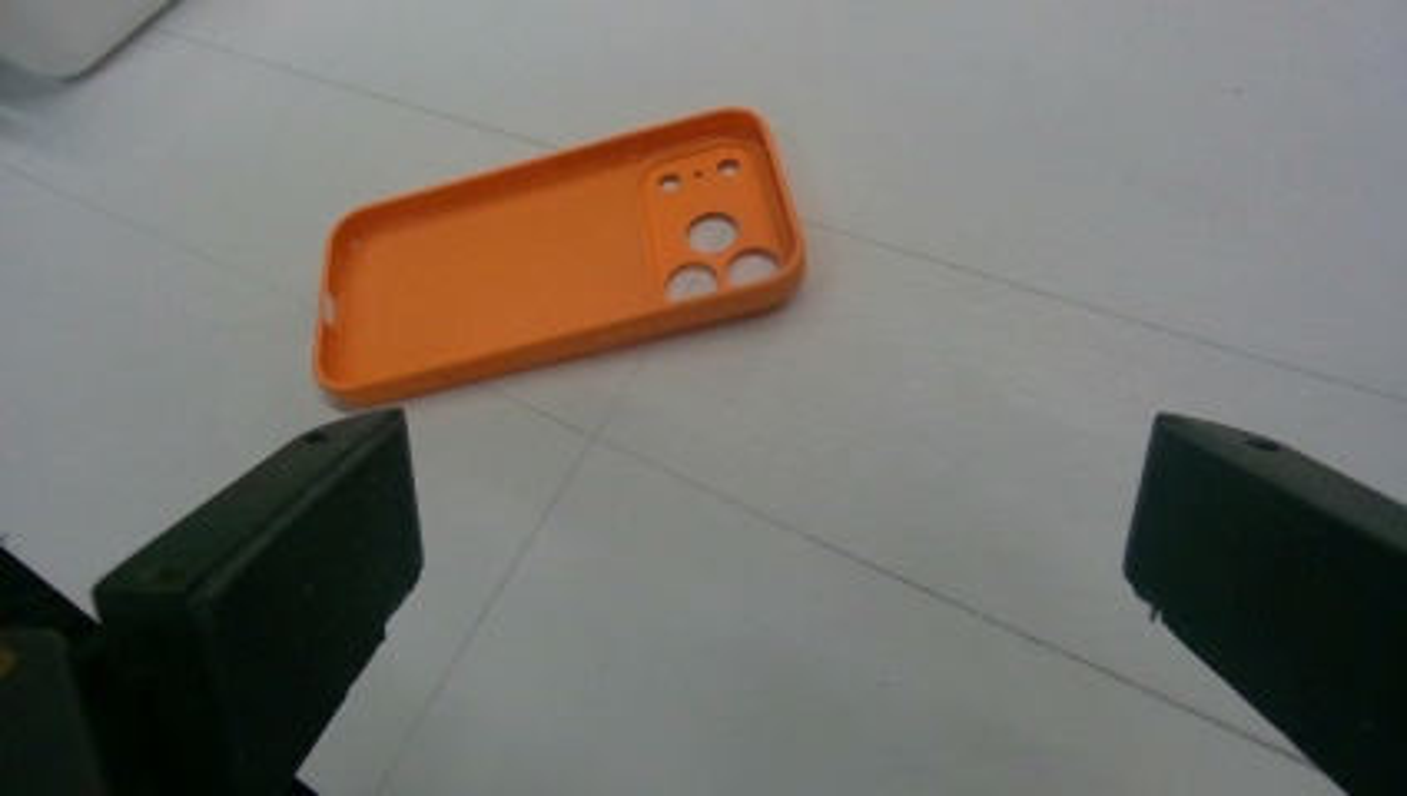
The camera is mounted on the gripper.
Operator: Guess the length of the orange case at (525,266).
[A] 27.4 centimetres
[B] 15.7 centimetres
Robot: B
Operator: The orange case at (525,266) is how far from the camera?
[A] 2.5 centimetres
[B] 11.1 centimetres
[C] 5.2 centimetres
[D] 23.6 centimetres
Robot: D
